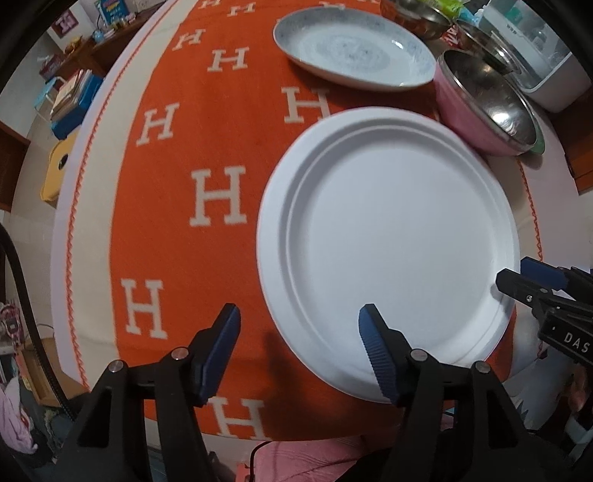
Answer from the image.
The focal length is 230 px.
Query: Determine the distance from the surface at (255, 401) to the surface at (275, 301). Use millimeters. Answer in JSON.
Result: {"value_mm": 85}
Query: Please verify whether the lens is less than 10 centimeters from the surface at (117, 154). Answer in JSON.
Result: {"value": false}
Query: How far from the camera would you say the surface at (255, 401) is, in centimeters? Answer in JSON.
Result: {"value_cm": 14.3}
